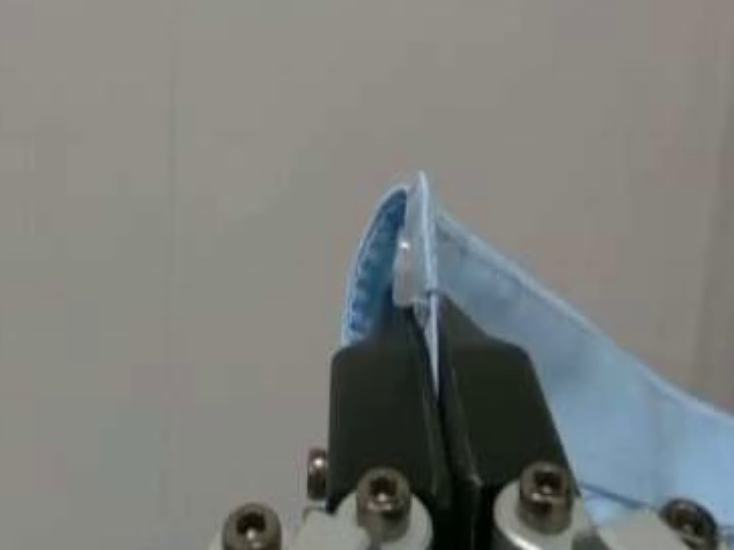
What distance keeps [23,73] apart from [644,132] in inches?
28.44

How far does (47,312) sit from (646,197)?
73.0 centimetres

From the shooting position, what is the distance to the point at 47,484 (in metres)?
0.62

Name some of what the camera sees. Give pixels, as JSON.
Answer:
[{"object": "blue cloth", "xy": [583, 373]}]

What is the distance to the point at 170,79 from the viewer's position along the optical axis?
0.63 metres

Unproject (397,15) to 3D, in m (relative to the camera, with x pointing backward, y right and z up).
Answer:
(-0.715, 0.032, 0.206)

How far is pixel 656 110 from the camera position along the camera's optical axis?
872 mm

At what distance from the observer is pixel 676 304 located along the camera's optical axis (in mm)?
926

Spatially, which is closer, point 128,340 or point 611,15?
point 128,340

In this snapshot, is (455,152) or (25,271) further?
(455,152)

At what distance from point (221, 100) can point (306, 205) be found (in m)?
0.12

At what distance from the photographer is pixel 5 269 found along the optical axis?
1.927 ft

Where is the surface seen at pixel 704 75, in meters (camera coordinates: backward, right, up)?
(-0.899, 0.451, 0.198)

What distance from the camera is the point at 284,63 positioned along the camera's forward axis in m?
0.67

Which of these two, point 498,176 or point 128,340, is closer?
point 128,340

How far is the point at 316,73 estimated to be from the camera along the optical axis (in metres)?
0.69

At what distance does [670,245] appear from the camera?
0.91 meters

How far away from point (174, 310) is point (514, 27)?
45.0 cm
